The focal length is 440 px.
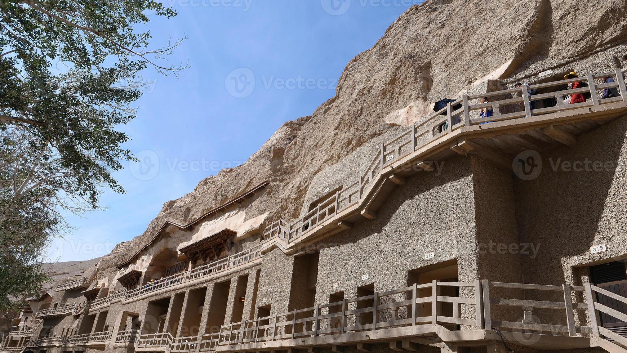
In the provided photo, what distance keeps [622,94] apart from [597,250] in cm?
388

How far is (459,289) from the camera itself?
11250 millimetres

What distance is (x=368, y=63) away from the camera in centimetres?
2581

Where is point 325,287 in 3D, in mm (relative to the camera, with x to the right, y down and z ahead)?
(443, 4214, 16469)

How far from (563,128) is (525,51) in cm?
543

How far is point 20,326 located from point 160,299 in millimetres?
45296

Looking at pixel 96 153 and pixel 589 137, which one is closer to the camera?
pixel 589 137

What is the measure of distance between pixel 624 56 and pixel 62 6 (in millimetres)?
15765

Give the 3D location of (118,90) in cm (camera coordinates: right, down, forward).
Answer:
(-692, -305, 1545)

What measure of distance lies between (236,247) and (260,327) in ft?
46.5

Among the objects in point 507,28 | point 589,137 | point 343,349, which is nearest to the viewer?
point 589,137

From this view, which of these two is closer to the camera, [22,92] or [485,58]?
[22,92]

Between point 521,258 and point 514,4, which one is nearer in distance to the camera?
point 521,258

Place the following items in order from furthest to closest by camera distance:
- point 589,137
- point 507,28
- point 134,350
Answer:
1. point 134,350
2. point 507,28
3. point 589,137

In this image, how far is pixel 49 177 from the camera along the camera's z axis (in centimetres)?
1788

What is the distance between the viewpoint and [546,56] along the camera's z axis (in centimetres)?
1507

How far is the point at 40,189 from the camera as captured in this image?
64.8 ft

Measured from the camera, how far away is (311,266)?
1975 centimetres

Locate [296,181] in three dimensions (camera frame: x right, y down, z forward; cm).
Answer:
(-105, 31, 2623)

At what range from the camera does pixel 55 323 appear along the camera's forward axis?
2090 inches

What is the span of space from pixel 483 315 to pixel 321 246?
939cm

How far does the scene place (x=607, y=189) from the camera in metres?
10.5

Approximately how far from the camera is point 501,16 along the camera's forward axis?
703 inches
